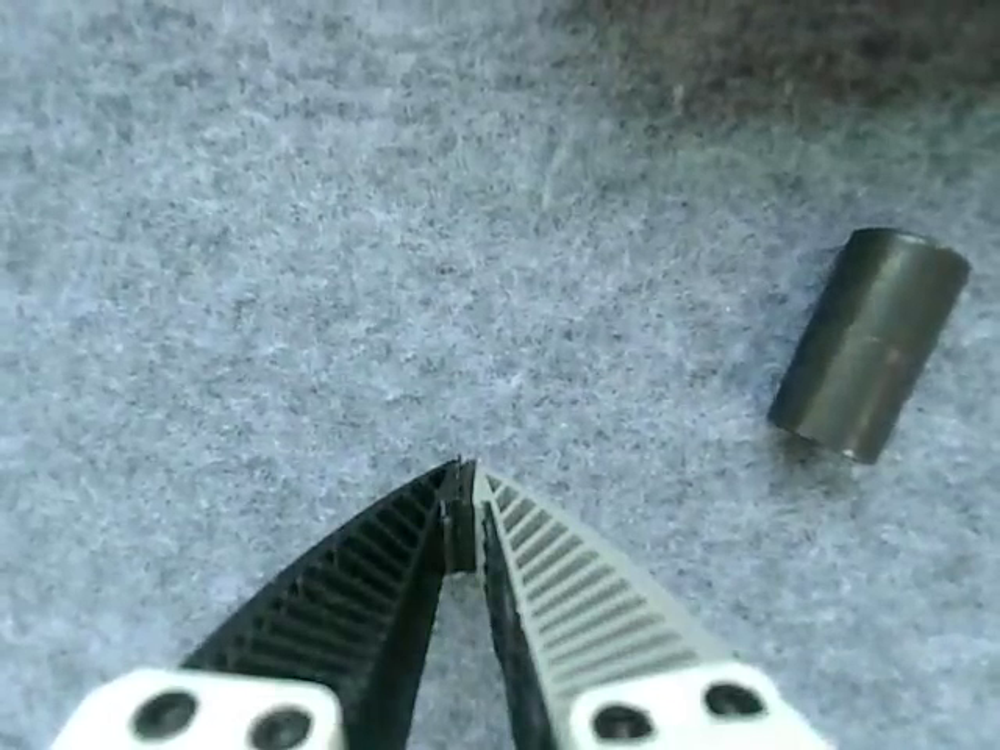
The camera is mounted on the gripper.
1. Tell me the distance from the viewpoint to the loose dark cylindrical sleeve. (Unit: meters)
0.102m.
2. How big is the loose dark cylindrical sleeve along its longest side? (Unit: meters)
0.032m.
